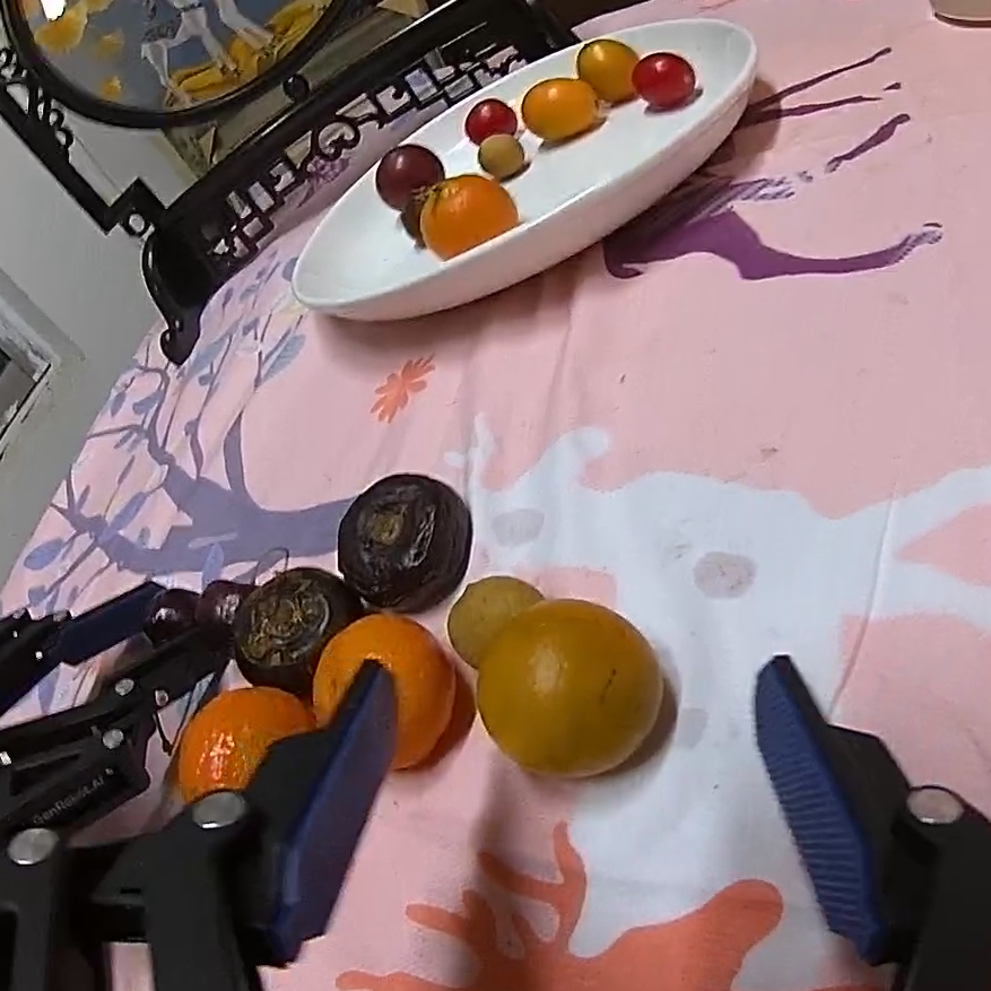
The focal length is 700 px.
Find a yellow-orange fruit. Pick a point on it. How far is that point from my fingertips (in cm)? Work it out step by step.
Where the fingertips would meet: at (586, 685), depth ≈ 12.9 cm
Yellow-orange fruit: at (568, 688), depth ≈ 12.4 cm
Forward = object depth - fingertip depth = 12.4 - 12.9 = -0.5 cm
Right of the fingertips ≈ -0.3 cm
Down from the fingertips ≈ -0.1 cm
Total distance = √(forward² + right² + down²) = √((-0.5)² + (-0.3)² + (-0.1)²) = 0.6 cm
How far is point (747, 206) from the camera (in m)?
0.236
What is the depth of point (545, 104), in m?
0.321
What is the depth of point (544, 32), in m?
0.399
